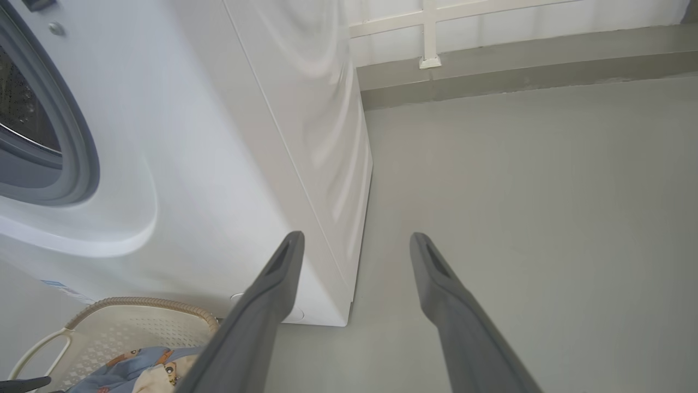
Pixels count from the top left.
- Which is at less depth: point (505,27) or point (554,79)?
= point (554,79)
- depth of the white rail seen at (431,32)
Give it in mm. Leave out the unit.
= 902
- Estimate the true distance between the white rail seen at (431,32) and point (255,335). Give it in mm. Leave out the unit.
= 1110
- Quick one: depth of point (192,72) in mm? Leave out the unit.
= 157
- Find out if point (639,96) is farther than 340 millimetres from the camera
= Yep
